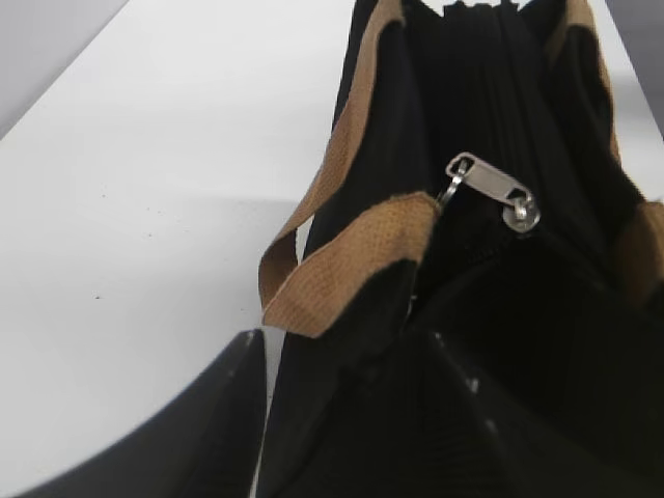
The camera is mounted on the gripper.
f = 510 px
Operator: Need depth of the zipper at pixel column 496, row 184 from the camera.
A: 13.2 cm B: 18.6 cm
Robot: A
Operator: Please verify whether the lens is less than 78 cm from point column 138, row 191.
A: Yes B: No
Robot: A
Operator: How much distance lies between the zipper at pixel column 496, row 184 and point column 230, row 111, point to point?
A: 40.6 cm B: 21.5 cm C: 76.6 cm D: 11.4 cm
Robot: A
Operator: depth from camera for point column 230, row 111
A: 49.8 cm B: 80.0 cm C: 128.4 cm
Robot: A
